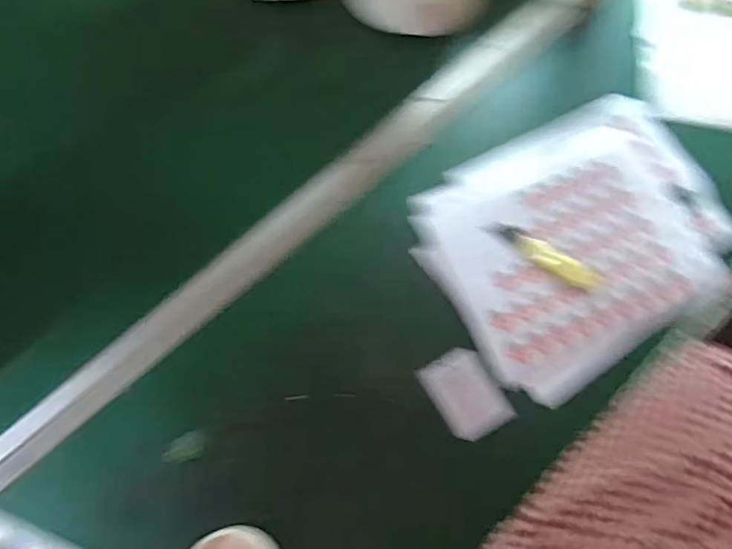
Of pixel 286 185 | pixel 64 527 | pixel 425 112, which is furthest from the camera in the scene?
pixel 286 185

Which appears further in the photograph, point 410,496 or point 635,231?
point 635,231

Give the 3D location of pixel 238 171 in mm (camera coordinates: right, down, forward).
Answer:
(-145, -118, 622)

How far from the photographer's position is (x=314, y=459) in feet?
1.634

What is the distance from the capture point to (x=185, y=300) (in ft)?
1.718

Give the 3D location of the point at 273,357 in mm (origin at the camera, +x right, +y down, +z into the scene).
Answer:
(-88, 79, 520)

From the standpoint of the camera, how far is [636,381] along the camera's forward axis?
19.73 inches

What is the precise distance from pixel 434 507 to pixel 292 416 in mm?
151

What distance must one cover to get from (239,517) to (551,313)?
342 mm

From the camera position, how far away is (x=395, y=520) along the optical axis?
0.480 meters

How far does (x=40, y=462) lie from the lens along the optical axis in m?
0.477

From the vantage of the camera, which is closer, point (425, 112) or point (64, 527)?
point (64, 527)

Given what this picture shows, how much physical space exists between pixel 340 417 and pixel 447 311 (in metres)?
0.144

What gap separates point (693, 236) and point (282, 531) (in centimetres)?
48.9

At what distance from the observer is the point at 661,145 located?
1.956 feet

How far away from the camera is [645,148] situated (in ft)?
1.954

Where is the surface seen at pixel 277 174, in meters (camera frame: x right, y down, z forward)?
(-0.105, -0.118, 0.644)

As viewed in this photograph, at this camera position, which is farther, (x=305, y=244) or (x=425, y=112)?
(x=425, y=112)

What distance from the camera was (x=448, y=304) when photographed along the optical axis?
20.99 inches

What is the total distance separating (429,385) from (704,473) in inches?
8.89

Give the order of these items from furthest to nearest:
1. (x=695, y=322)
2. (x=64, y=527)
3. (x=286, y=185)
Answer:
(x=286, y=185) → (x=695, y=322) → (x=64, y=527)

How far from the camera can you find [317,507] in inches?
19.03
